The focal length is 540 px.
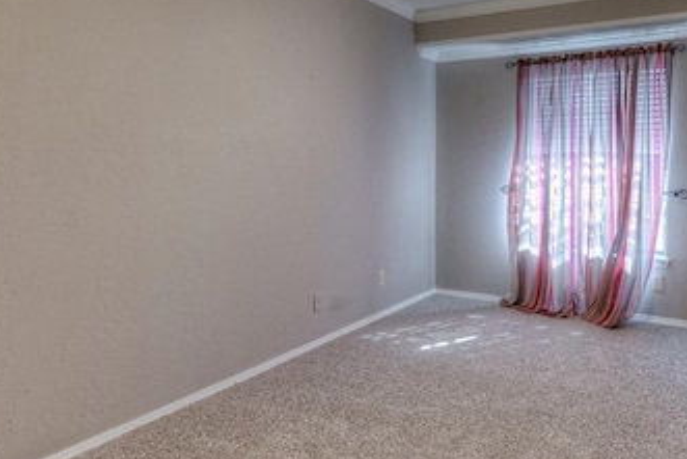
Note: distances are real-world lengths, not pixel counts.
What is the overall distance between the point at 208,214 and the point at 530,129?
93.8 inches

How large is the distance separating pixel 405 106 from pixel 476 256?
1.35m

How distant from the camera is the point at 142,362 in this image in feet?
8.79

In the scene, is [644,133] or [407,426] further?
[644,133]

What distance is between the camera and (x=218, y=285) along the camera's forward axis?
295cm

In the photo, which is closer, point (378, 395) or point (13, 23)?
point (13, 23)

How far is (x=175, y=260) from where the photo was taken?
9.03 feet

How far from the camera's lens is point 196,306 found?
2860 mm

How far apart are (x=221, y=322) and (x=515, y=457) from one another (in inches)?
62.4

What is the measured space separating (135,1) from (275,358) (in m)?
1.93

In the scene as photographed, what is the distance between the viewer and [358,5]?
3.55 meters

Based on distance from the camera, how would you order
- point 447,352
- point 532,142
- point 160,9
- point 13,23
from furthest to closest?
point 532,142, point 447,352, point 160,9, point 13,23

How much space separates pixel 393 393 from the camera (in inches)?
108

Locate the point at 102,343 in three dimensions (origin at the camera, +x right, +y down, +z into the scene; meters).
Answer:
(-0.92, 0.43, 2.53)

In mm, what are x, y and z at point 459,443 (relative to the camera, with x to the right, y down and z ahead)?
(489, 851, 2234)

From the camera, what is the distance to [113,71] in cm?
243

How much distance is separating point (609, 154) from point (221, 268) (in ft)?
8.61

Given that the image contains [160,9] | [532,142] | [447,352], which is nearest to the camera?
[160,9]

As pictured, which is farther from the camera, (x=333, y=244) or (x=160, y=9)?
(x=333, y=244)

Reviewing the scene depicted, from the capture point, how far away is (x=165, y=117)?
2.63m

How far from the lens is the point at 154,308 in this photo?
270cm

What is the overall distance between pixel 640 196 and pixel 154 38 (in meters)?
3.07

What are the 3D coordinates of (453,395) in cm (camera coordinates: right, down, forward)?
(56, 79, 267)
